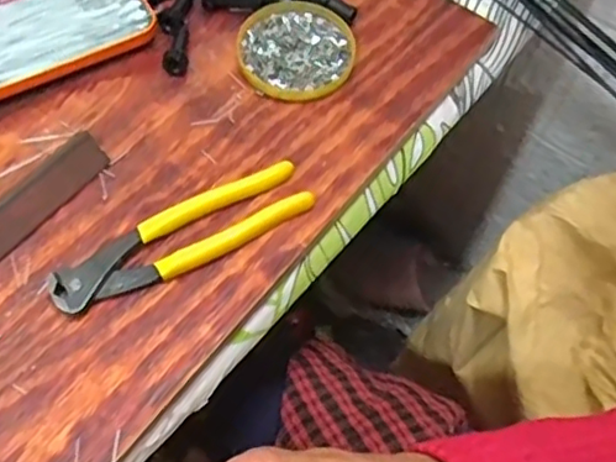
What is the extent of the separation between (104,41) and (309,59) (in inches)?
5.82

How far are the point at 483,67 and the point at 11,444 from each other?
0.418 meters

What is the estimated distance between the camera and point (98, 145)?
46.6cm

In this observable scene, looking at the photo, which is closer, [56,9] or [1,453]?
[1,453]

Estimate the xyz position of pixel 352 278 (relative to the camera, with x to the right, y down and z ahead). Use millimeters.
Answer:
(77, 83, 1244)

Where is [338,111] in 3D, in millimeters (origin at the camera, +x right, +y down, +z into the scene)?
(22, -83, 500)

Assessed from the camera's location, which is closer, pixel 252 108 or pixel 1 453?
pixel 1 453

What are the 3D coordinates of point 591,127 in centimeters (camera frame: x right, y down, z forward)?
(34.1, -12.4, 86.4)

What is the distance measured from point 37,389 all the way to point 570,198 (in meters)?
0.524

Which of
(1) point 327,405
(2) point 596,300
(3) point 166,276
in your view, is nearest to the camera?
(3) point 166,276

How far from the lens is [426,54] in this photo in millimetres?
529

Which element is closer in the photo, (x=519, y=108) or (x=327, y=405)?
(x=327, y=405)

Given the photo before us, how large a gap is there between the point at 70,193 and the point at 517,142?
0.683 meters

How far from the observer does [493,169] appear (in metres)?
1.053

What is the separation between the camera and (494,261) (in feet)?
2.256

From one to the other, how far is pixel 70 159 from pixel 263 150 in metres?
0.126

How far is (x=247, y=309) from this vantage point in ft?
1.386

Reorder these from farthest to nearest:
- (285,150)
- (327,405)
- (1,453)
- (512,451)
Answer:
(327,405) > (285,150) > (1,453) > (512,451)

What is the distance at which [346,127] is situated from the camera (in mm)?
493

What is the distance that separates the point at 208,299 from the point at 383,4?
274mm

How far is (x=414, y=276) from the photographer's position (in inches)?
49.35

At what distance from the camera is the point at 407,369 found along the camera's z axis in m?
1.144

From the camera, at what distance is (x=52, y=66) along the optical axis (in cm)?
49.6
